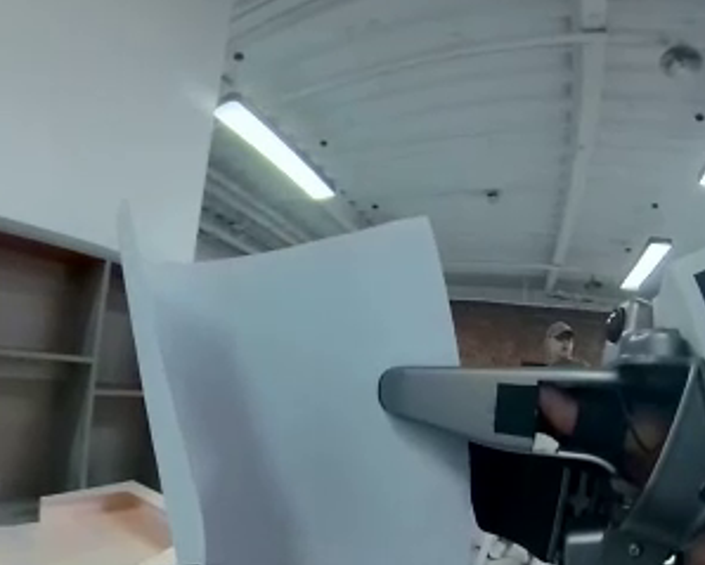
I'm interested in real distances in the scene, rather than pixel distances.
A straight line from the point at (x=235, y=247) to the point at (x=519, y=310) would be 3.81 meters long.
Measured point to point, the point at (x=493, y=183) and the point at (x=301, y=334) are 3.43 meters apart.
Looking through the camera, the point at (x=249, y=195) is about 3.58 meters away.
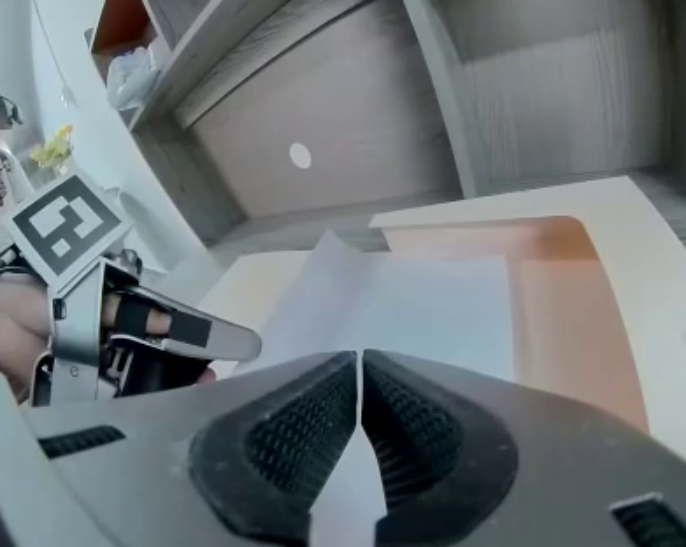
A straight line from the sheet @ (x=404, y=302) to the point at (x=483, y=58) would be 0.29 meters long.
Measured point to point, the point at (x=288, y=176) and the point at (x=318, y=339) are 0.37 meters apart.
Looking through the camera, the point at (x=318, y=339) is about 0.26 meters away.
